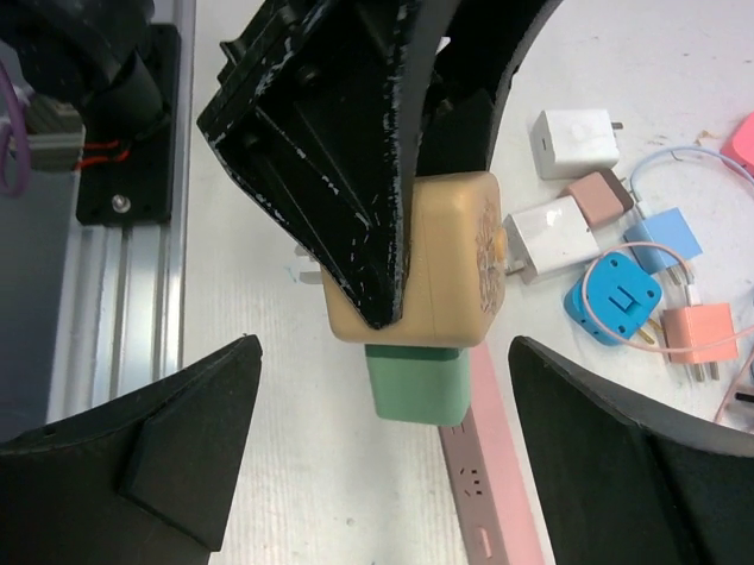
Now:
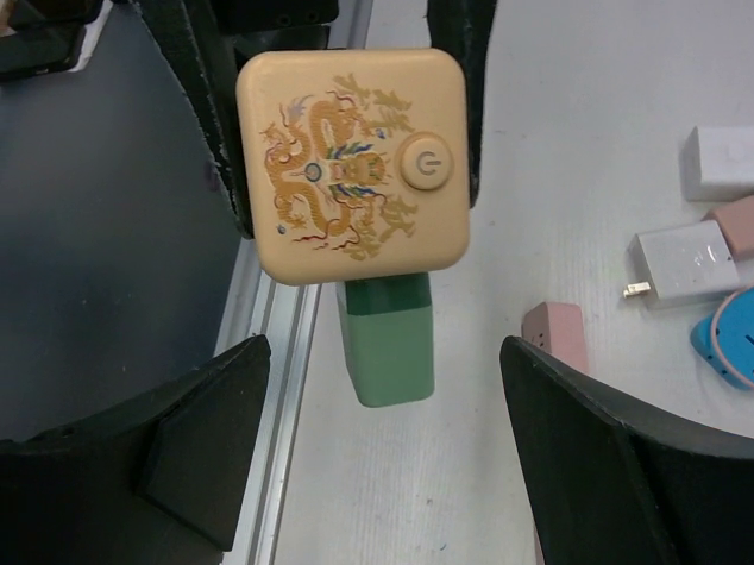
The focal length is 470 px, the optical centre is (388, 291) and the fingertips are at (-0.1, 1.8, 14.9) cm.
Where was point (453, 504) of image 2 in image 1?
[375, 517]
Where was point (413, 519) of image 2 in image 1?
[335, 545]
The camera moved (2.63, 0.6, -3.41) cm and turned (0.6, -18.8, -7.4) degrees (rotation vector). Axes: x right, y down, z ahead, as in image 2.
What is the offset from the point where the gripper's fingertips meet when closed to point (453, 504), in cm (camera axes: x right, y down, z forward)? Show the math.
Match in image 1: (375, 517)
Lens distortion: small
With the camera's turn undone = (375, 517) rotated by (-0.6, 18.8, 7.4) degrees = (502, 538)
Parallax in x = 502 - 453 = 49 px
Pixels from centre = 502 - 388 = 114 px
Depth = (focal length · move right - pixels from centre · move ahead) / parallax = (470 · 2.63 - 114 · (-3.41)) / 49 = (1236.1 - (-388.74)) / 49 = 1624.84 / 49 = 33.2 cm
Right of the camera ≈ 4.6 cm
Down from the camera ≈ 15.3 cm
From the fingertips = (right, down, depth) - fingertips = (4.6, 15.3, 33.2) - (-0.1, 1.8, 14.9) = (4.7, 13.5, 18.3) cm
Between the fingers? no
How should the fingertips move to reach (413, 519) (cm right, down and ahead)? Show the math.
Match in image 1: (335, 545)
Lens distortion: small
With the camera's turn undone = (335, 545) rotated by (-0.6, 18.8, 7.4) degrees = (457, 554)
Parallax in x = 457 - 413 = 44 px
Pixels from centre = 457 - 388 = 69 px
Depth = (focal length · move right - pixels from centre · move ahead) / parallax = (470 · 2.63 - 69 · (-3.41)) / 44 = (1236.1 - (-235.29)) / 44 = 1471.39 / 44 = 33.4 cm
Right of the camera = (x - centre x) · depth / focal length = (413 - 388) · 33.4 / 470 = 1.8 cm
Down from the camera = (y - centre y) · depth / focal length = (519 - 291) · 33.4 / 470 = 16.2 cm
From the fingertips = (right, down, depth) - fingertips = (1.8, 16.2, 33.4) - (-0.1, 1.8, 14.9) = (1.9, 14.4, 18.5) cm
Between the fingers? no
